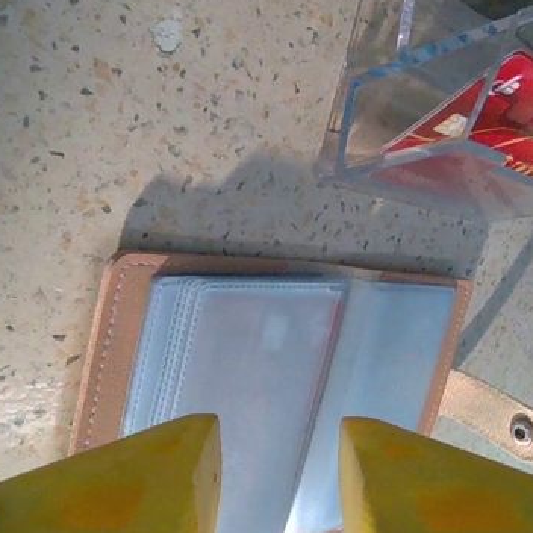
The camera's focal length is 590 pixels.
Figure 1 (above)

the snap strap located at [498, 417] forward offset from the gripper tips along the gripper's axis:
0.116 meters
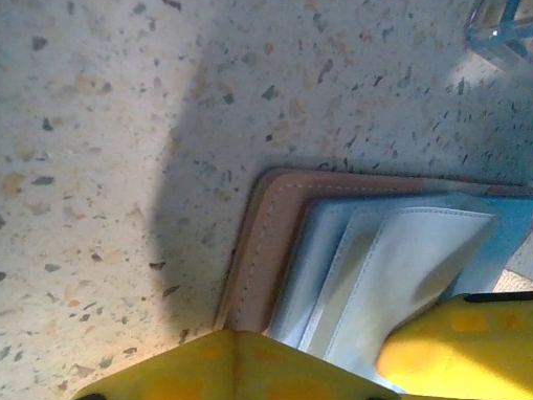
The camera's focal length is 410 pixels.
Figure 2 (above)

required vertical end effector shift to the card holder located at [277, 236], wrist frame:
0.028 meters up
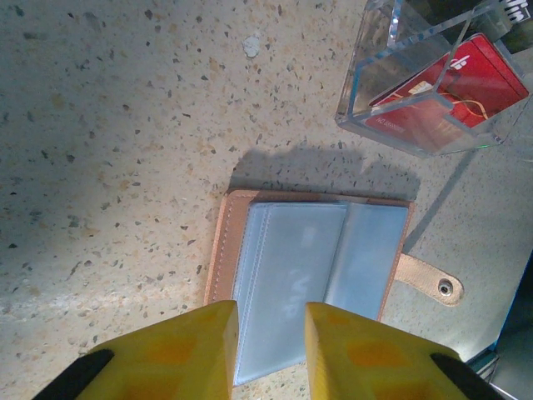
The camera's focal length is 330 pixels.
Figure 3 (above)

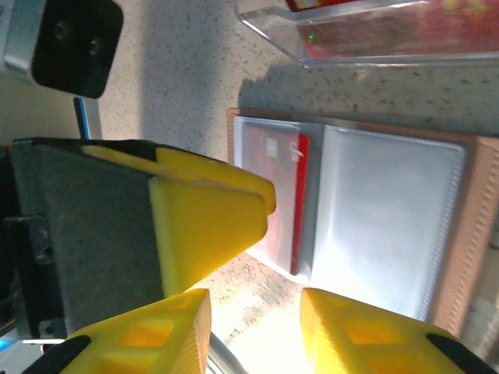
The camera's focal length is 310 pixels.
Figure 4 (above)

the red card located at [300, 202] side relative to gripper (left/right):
Right
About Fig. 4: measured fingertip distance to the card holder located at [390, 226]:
0.073 meters
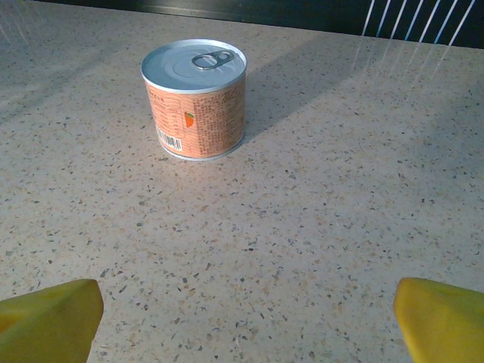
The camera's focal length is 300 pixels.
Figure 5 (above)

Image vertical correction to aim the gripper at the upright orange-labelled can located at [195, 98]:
Up
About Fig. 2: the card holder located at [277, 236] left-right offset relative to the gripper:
0.009 meters to the right
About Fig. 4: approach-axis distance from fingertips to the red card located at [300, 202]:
0.080 meters
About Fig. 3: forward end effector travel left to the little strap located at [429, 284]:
0.114 meters
